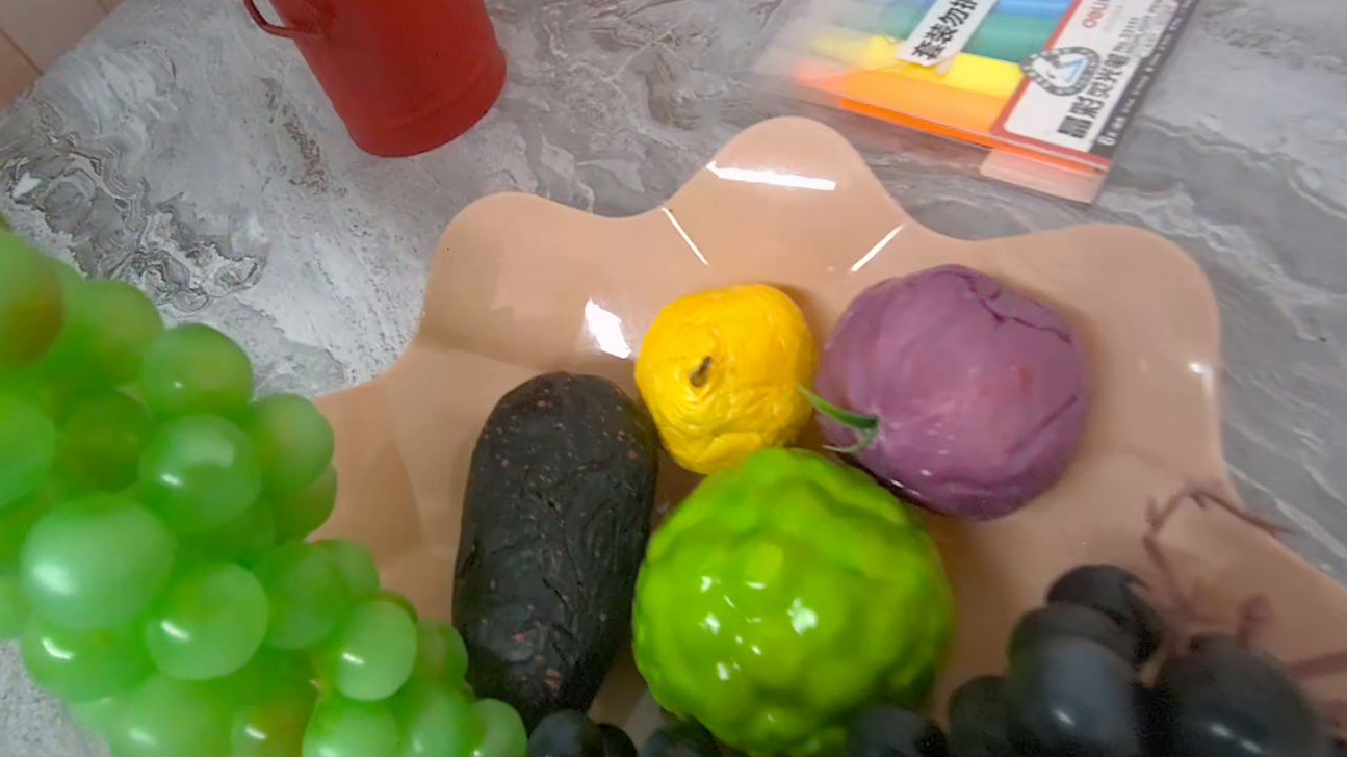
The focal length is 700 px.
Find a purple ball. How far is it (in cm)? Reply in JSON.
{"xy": [957, 358], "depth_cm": 14.8}
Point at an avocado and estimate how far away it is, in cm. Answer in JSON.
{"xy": [562, 466], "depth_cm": 17.6}
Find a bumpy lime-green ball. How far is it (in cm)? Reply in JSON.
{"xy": [791, 596], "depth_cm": 13.6}
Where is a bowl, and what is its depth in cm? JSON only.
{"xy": [547, 293], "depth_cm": 22.8}
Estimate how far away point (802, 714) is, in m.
0.136
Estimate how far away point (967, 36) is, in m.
0.271
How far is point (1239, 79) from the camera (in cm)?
25.4
